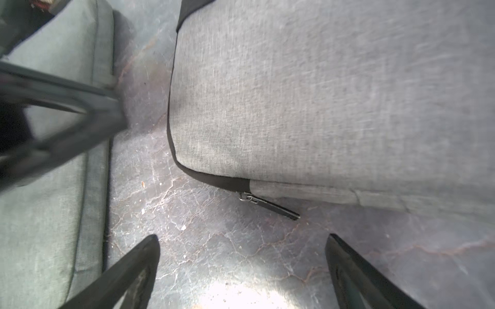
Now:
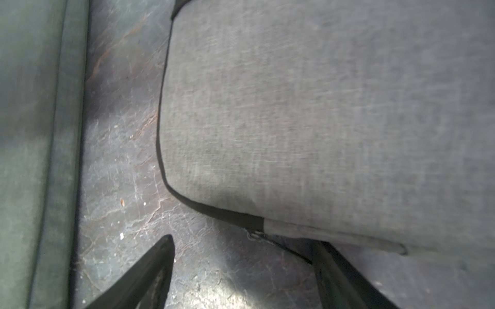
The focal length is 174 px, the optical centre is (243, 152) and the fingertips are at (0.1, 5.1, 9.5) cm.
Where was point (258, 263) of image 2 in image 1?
[250, 224]
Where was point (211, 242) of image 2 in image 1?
[213, 210]
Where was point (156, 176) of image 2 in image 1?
[169, 161]
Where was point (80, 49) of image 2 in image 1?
[108, 63]
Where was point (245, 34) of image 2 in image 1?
[230, 37]
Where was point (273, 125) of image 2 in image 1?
[253, 105]
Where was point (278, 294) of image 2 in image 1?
[267, 248]
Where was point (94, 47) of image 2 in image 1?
[119, 61]
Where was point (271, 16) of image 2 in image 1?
[248, 21]
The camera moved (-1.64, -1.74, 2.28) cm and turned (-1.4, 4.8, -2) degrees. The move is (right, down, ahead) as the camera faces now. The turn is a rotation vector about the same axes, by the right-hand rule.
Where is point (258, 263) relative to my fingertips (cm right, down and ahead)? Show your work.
In image 1: (250, 224)
Lens distortion: small
With the camera's turn undone = (250, 224) rotated by (1.4, -4.8, 2) degrees = (233, 219)
Parallax in y = 219 - 263 = -44 px
Pixels from centre = 219 - 152 = 67 px
Depth = (focal length * move down - pixels from centre * move ahead) / parallax = (174 * (-1.74) - 67 * 2.28) / (-44) = (-302.76 - 152.76) / (-44) = -455.52 / (-44) = 10.4 cm
Right of the camera: about 0.9 cm
Down from the camera: about 6.2 cm
From the fingertips = (right, down, depth) - fingertips = (0.9, 6.2, 10.4) - (0.1, 5.1, 9.5) = (0.8, 1.1, 0.9) cm
If I closed now, would that point be between the fingertips? maybe
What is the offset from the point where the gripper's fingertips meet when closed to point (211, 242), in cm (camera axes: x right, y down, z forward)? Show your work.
In image 1: (213, 210)
Lens distortion: small
With the camera's turn undone = (213, 210) rotated by (1.4, -4.8, 2) degrees = (196, 205)
Parallax in y = 205 - 242 = -37 px
Pixels from centre = 205 - 152 = 53 px
Depth = (focal length * move down - pixels from centre * move ahead) / parallax = (174 * (-1.74) - 53 * 2.28) / (-37) = (-302.76 - 120.84) / (-37) = -423.6 / (-37) = 11.4 cm
Right of the camera: about -2.1 cm
Down from the camera: about 5.6 cm
From the fingertips = (right, down, depth) - fingertips = (-2.1, 5.6, 11.4) - (0.1, 5.1, 9.5) = (-2.2, 0.5, 1.9) cm
If I closed now, would that point be between the fingertips? no
